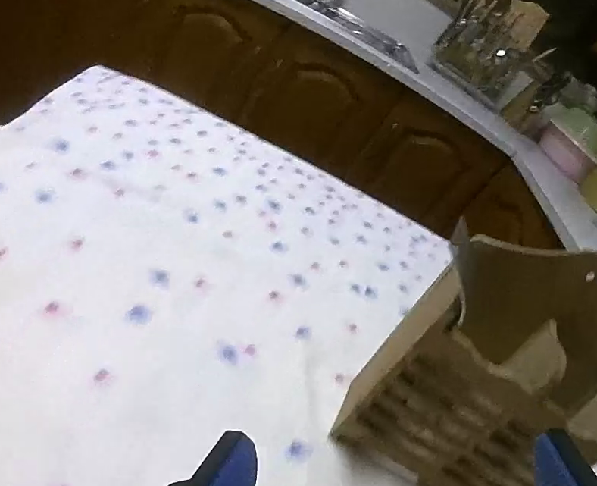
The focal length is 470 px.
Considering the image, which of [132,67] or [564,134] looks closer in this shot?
[132,67]

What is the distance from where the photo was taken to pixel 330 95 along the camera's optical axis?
1.20 meters

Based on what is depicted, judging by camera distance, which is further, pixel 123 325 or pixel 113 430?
pixel 123 325

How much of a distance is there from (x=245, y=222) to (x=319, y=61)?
0.87 meters

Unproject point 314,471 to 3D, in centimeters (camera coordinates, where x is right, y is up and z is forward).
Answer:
(0.5, -13.4, 25.3)

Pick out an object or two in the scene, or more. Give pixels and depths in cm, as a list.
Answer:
- cloth (73, 286): 27.2 cm
- wooden holder (475, 414): 23.2 cm

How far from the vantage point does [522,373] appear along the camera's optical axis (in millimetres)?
241

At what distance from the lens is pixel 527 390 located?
0.21 metres

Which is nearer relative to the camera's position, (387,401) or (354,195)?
(387,401)

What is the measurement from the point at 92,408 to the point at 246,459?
15.3 centimetres

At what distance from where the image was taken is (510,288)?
0.847 ft

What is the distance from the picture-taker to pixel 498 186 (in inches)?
47.68

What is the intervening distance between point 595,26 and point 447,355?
1985mm

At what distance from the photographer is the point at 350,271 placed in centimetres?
42.9

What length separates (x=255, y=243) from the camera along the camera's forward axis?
1.293ft

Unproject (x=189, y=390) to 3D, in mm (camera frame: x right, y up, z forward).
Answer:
(-66, -83, 259)

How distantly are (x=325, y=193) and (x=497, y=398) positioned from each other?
338 mm

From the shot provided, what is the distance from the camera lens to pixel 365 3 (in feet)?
4.93
